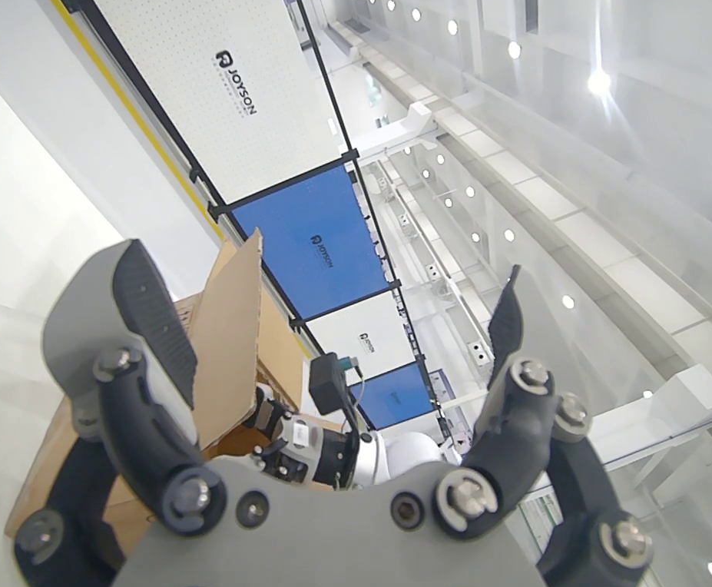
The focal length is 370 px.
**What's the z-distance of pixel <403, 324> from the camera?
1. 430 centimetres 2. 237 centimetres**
1

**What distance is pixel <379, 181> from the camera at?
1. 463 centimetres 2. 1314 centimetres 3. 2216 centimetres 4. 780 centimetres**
4

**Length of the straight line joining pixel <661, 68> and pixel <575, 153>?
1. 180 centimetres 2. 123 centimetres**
1

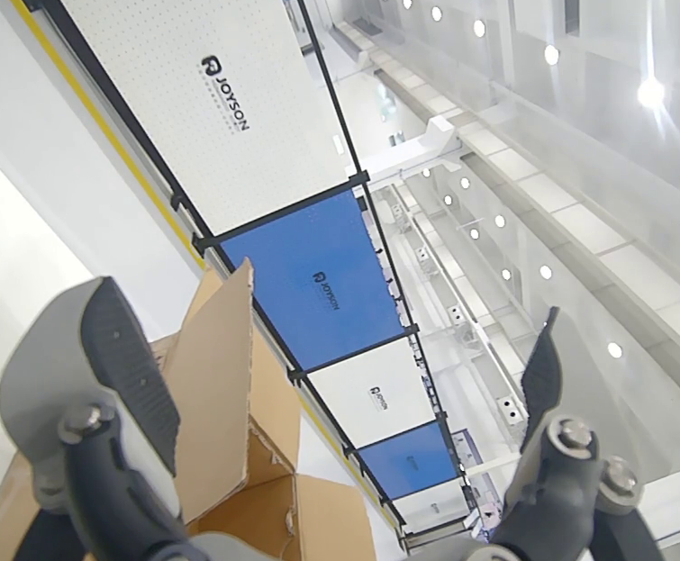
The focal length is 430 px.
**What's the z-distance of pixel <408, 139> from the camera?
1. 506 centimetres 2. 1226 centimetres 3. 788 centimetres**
3

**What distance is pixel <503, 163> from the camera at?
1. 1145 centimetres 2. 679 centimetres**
2

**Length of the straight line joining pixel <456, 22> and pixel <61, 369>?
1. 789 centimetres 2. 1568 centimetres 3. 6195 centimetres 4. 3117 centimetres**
1

